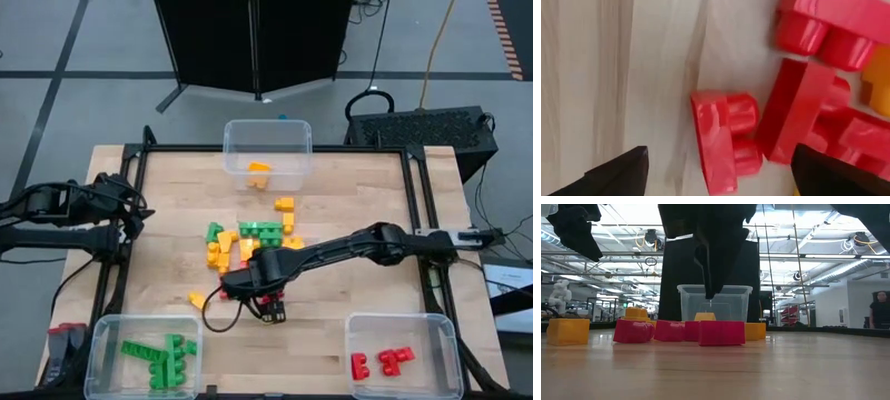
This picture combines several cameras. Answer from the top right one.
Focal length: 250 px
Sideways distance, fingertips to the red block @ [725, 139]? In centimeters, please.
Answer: 0.6 right
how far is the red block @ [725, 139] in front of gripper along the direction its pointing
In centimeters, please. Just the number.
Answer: 3.8
